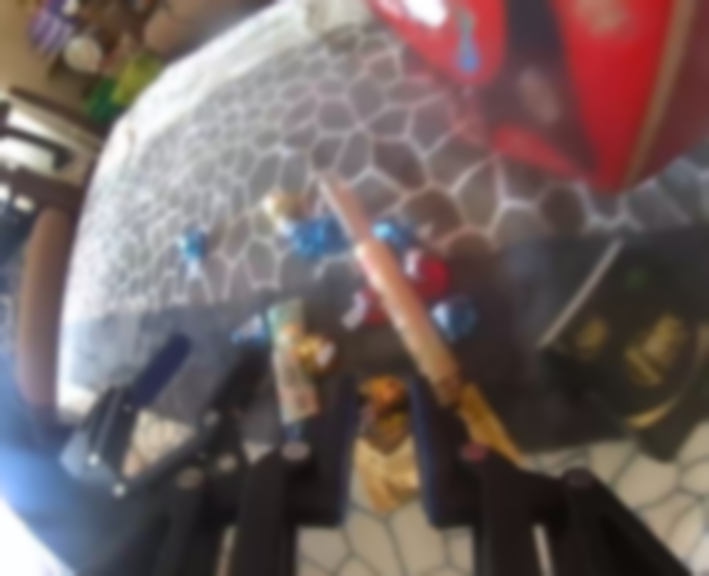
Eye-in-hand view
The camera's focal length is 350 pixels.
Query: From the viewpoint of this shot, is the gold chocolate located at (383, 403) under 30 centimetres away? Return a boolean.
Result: true
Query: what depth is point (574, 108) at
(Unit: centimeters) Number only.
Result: 5.8
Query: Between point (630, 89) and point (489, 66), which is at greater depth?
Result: point (489, 66)
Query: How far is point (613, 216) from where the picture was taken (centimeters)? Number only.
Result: 12.8
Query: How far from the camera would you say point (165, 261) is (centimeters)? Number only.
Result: 28.3
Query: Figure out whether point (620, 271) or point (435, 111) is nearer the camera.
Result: point (620, 271)
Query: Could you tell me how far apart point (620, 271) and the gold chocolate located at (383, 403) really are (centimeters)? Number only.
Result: 10.0
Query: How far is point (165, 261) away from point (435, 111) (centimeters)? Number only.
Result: 25.2
